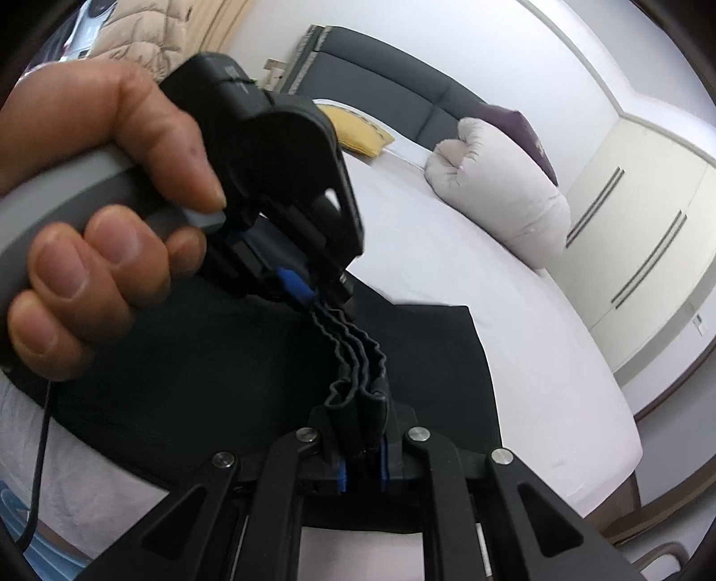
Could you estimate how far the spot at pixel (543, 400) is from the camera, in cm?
35.0 cm
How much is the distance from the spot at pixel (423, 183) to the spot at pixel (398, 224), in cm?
65.6 cm
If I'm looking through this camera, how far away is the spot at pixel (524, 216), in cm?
89.1 cm
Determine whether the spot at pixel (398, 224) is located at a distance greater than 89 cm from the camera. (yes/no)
no
